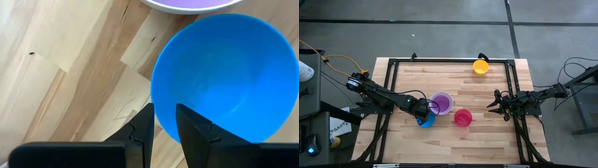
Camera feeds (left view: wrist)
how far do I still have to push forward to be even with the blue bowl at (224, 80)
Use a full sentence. For the fingertips to be even with the blue bowl at (224, 80), the arm must advance 6.0cm.
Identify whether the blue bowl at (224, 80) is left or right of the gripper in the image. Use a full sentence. The blue bowl at (224, 80) is positioned to the gripper's right.
